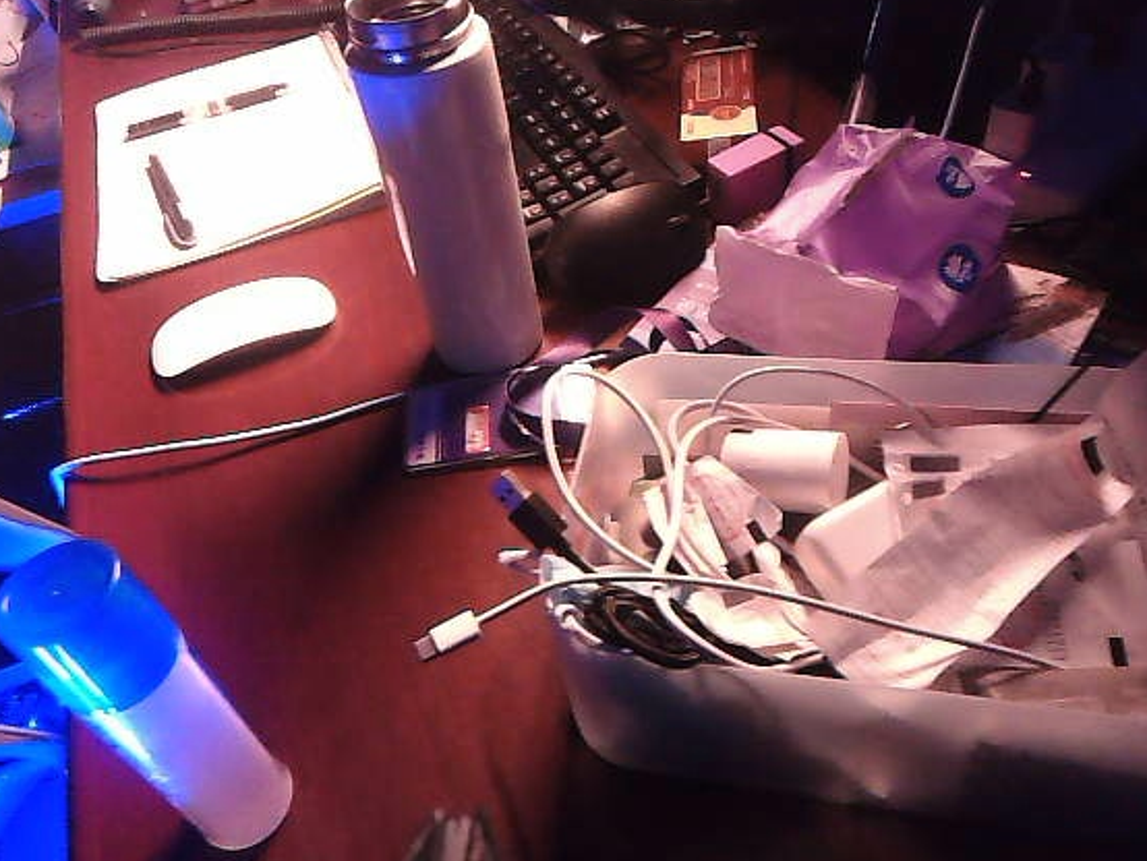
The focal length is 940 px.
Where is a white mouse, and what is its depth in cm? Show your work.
Pixel: (241, 325)
Edges: (149, 357), (331, 294)
Span in pixels = sqrt((331 - 149)**2 + (357 - 294)**2) = 193 px
True span ~ 11.7 cm
Depth = focal length * true span / span in pixels = 940 * 11.7 / 193 = 57.0 cm
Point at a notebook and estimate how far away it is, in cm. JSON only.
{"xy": [234, 154], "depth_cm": 73.9}
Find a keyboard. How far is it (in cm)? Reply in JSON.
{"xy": [576, 123], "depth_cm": 64.0}
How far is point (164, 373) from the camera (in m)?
0.570
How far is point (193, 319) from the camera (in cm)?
59.2
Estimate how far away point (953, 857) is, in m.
0.331
